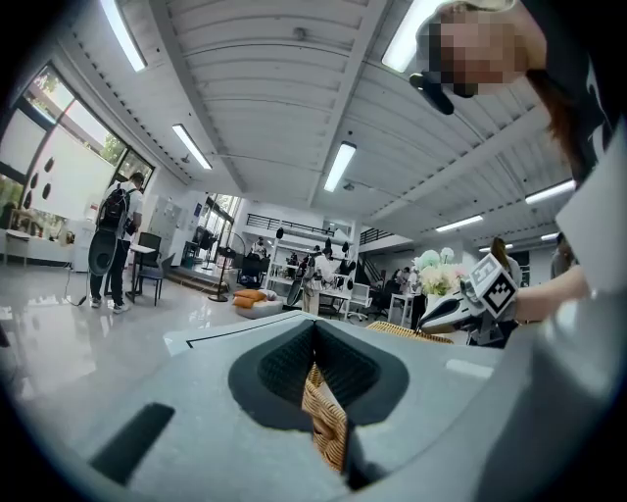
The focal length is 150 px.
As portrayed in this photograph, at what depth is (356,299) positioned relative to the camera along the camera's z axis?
11.069 ft

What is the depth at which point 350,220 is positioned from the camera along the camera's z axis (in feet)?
13.806

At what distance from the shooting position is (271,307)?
2.434 m

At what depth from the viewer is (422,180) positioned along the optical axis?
2.283 m

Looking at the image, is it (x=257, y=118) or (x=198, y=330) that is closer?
(x=198, y=330)

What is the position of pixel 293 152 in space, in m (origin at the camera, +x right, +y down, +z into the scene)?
(-0.366, -1.697, 2.360)

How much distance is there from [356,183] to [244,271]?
324.3 cm

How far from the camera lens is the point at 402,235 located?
4.211 metres

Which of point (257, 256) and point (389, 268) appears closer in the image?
point (257, 256)

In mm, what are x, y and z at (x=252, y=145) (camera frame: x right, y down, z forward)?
(-1119, -1854, 2262)

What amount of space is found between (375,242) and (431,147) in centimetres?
349.2

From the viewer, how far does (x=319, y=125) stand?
67.52 inches

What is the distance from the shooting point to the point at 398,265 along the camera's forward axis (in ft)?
15.200

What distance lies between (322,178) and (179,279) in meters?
4.166

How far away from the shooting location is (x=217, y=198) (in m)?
4.074

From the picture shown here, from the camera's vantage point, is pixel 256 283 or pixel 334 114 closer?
pixel 334 114

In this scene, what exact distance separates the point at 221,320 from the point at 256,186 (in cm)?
334.1

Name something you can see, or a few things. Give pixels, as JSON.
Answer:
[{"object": "hall", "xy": [116, 240]}]
